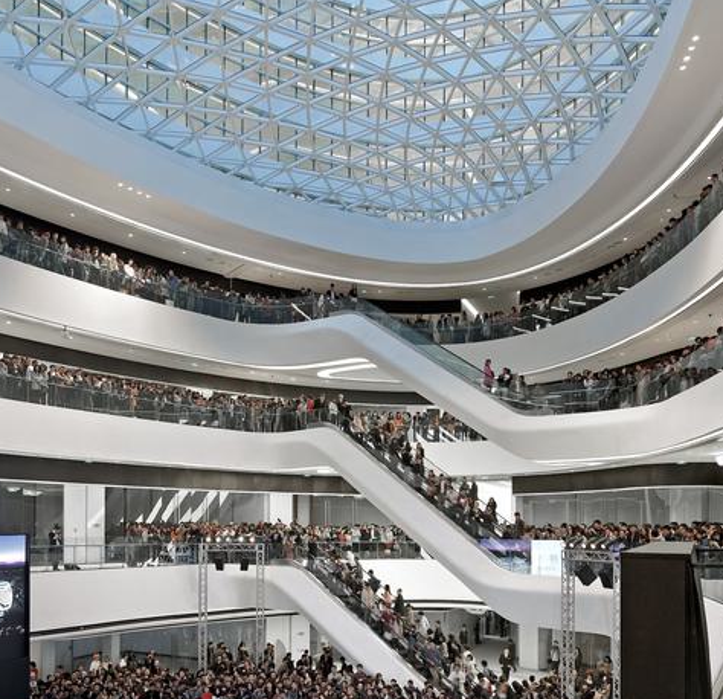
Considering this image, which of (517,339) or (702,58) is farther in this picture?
(517,339)

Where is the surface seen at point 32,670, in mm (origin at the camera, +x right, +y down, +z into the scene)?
(-8614, 8364, 28772)

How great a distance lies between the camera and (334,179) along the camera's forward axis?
142 ft

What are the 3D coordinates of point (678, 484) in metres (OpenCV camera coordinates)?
(9.70, 4.10, 34.69)

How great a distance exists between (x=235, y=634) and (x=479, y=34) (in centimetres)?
2136

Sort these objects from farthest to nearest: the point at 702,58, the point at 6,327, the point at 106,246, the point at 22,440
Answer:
the point at 106,246
the point at 6,327
the point at 22,440
the point at 702,58

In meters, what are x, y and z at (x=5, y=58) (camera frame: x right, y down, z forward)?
(-10.09, -8.23, 30.09)

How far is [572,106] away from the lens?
35.6 metres

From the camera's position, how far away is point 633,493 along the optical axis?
36747 mm

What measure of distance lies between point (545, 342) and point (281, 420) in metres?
9.00

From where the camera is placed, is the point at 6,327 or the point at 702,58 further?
the point at 6,327

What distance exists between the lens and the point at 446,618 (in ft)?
139

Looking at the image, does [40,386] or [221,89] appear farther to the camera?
[221,89]

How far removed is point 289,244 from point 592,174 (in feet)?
39.9

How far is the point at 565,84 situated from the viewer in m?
33.8

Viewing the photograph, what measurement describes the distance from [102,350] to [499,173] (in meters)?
17.1

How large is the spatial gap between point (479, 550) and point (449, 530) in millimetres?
1235

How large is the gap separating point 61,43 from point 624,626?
84.1 ft

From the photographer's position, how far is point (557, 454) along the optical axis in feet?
93.2

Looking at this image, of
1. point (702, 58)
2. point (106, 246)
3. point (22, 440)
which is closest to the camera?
point (702, 58)

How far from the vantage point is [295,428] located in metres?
36.1

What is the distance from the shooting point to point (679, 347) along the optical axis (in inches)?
1391

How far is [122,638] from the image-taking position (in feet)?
112
